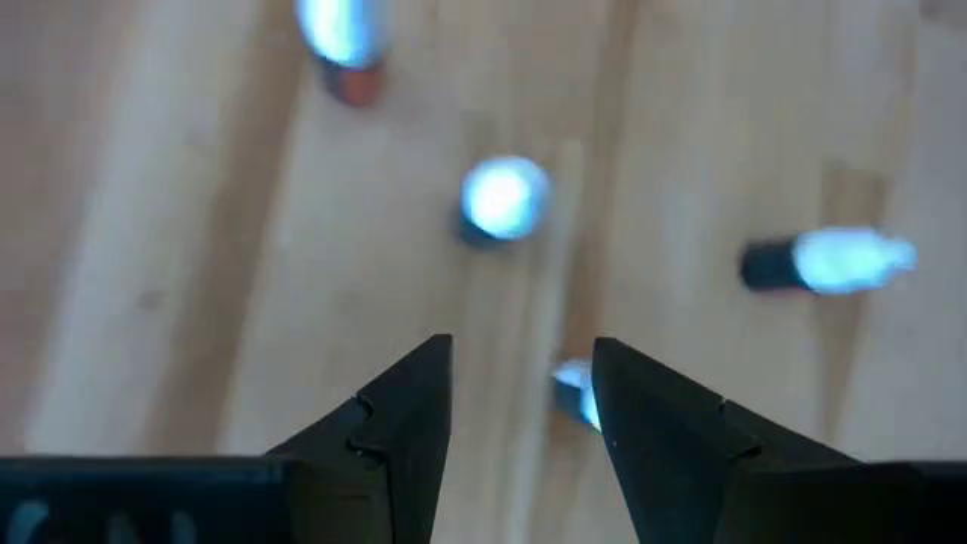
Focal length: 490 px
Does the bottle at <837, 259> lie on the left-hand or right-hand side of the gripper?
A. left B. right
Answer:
B
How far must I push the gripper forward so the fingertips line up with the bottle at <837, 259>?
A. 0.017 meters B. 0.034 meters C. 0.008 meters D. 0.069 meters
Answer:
B
